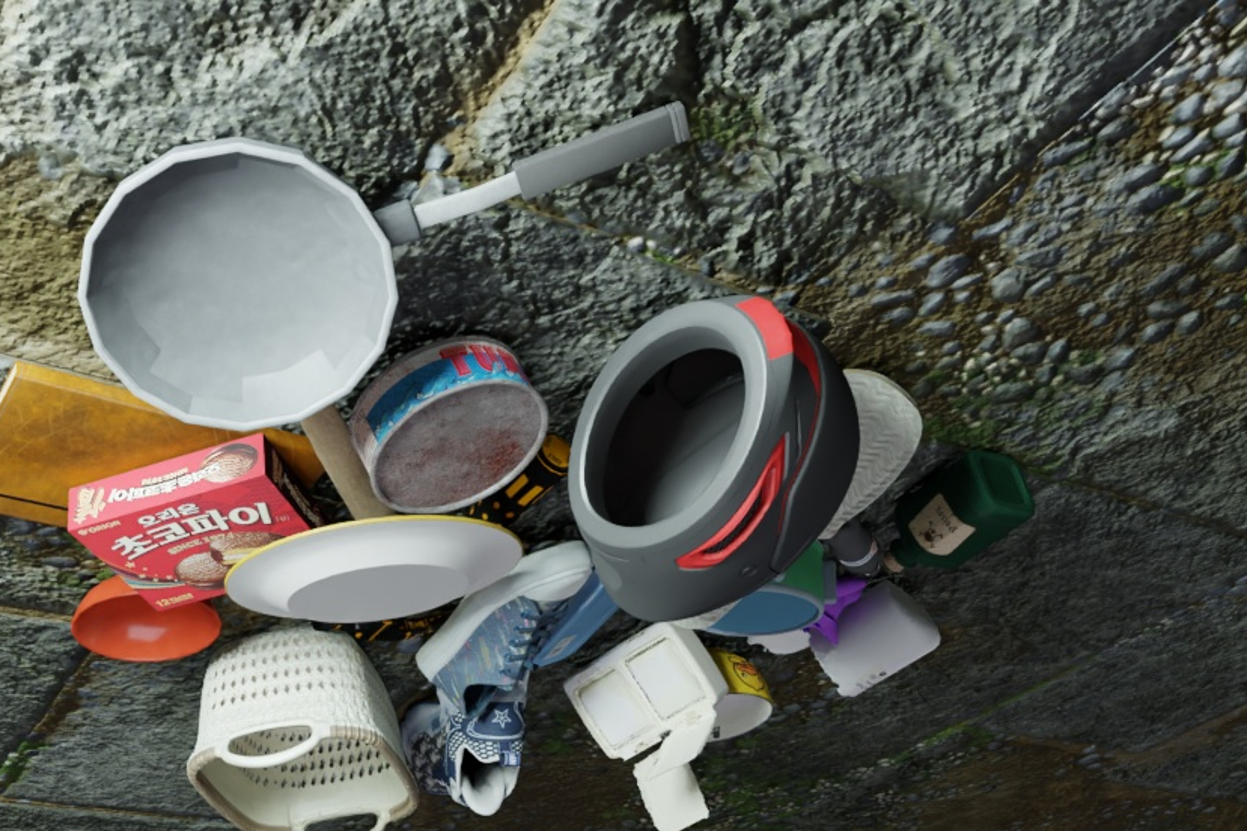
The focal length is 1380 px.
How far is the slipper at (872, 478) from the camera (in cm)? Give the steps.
Opposite edges: (897, 383), (732, 633)
Actual size parallel to the image plane ~ 23.1 cm
Apparent size = sqrt((897 - 732)**2 + (633 - 383)**2) = 300 px
Depth = focal length * actual size / apparent size = 1380 * 23.1 / 300 = 106.3 cm
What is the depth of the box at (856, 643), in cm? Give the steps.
Opposite edges: (752, 641), (940, 636)
Actual size parallel to the image plane ~ 17.9 cm
Apparent size = sqrt((940 - 752)**2 + (641 - 636)**2) = 188 px
Depth = focal length * actual size / apparent size = 1380 * 17.9 / 188 = 131.4 cm
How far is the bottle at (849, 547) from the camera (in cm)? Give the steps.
Opposite edges: (840, 527), (875, 575)
Actual size parallel to the image plane ~ 5.1 cm
Apparent size = sqrt((875 - 840)**2 + (575 - 527)**2) = 59 px
Depth = focal length * actual size / apparent size = 1380 * 5.1 / 59 = 119.3 cm
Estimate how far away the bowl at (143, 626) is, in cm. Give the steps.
Opposite edges: (79, 603), (212, 643)
Actual size parallel to the image plane ~ 11.6 cm
Apparent size = sqrt((212 - 79)**2 + (643 - 603)**2) = 139 px
Depth = focal length * actual size / apparent size = 1380 * 11.6 / 139 = 115.2 cm
